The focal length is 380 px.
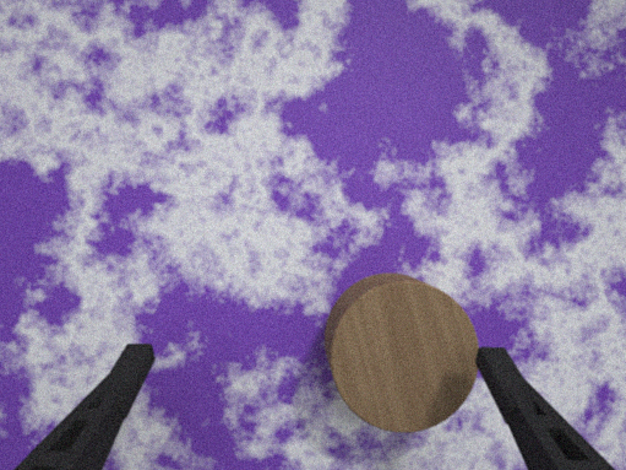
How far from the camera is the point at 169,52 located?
14.0 centimetres

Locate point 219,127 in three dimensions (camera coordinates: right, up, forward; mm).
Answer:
(-35, 41, 143)

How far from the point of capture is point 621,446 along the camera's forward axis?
0.159 meters

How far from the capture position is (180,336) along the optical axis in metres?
0.145

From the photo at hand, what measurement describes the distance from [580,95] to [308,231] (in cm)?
12.0

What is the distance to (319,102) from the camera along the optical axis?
0.145m

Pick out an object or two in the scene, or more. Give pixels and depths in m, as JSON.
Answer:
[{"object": "cylinder", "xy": [401, 352], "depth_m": 0.130}]

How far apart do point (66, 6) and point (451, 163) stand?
0.157 meters

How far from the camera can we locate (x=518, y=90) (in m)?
0.150

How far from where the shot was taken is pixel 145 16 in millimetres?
139

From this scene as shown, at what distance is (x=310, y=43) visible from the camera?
144 mm

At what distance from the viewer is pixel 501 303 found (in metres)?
0.153

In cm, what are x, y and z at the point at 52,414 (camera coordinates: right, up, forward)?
(-9.6, -6.6, 14.3)

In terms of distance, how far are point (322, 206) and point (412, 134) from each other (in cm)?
4.5
